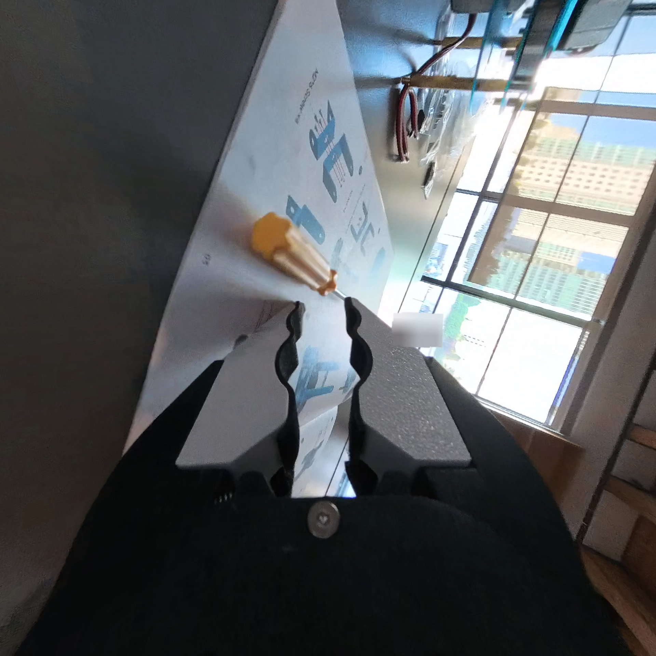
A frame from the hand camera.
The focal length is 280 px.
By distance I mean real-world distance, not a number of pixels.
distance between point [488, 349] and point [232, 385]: 378 cm
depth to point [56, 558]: 8 cm
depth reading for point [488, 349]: 331 cm
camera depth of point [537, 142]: 336 cm
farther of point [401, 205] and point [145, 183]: Point [401, 205]
